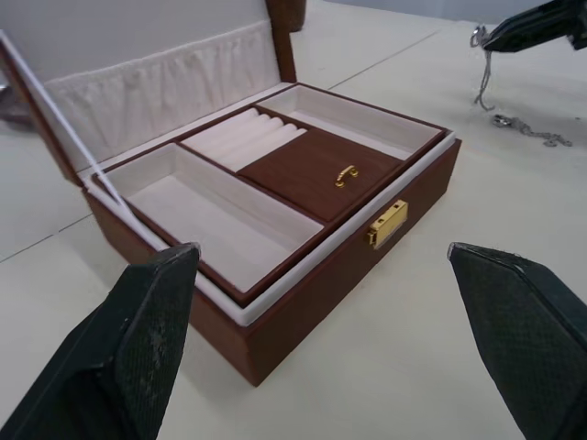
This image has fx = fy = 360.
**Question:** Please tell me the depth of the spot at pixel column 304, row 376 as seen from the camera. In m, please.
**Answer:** 0.197 metres

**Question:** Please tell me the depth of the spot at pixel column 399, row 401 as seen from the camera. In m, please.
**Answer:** 0.182 metres

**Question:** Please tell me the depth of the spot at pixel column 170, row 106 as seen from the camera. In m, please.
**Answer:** 0.295 metres

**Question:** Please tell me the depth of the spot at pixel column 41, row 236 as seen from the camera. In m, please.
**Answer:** 0.294 metres

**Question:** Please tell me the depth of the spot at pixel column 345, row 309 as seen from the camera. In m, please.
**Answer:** 0.228 metres

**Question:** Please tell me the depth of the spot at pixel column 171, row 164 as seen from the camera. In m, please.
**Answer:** 0.278 metres

